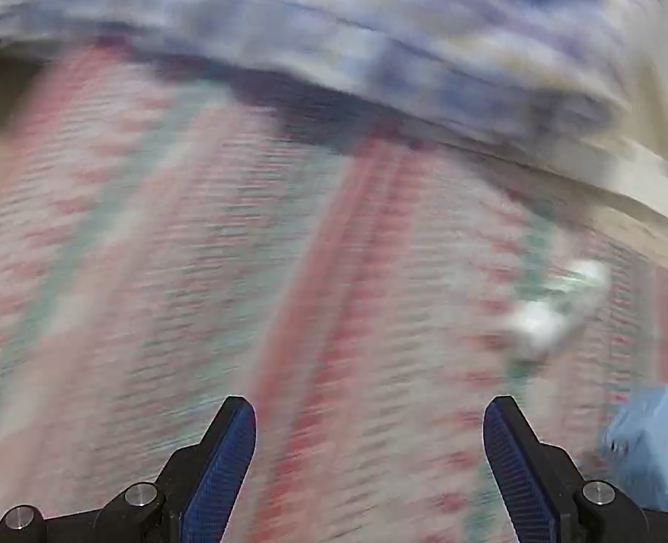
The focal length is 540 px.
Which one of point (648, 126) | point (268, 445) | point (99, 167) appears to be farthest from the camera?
point (648, 126)

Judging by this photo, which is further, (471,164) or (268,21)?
(471,164)

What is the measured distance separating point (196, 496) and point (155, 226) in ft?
0.827

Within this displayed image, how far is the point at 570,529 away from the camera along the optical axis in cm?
5.7

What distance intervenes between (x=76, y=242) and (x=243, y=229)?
0.386 ft

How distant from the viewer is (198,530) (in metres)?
0.065

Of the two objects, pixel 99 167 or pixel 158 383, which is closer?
pixel 158 383

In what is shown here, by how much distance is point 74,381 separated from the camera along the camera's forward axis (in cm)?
23.2

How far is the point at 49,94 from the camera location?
0.327 metres

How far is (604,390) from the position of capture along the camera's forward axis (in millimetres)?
275

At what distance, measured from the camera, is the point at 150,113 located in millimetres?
337

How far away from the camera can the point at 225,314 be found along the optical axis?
10.60 inches

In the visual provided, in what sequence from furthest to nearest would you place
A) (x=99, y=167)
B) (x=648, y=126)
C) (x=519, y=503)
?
(x=648, y=126) → (x=99, y=167) → (x=519, y=503)

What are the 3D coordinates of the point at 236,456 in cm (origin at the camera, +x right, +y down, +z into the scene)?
(-2.1, 3.8, 8.9)

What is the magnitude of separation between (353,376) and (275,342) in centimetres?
5.0

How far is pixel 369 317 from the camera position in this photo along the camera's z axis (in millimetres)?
276

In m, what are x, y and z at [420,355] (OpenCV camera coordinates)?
(0.052, 0.050, 0.268)

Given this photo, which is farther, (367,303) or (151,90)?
(151,90)

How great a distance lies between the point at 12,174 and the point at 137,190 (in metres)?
0.114

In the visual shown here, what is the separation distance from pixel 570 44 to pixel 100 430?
0.391 metres

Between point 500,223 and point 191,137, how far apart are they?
24.6cm

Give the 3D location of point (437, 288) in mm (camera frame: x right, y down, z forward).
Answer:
(67, 11, 291)

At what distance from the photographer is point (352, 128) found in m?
0.366
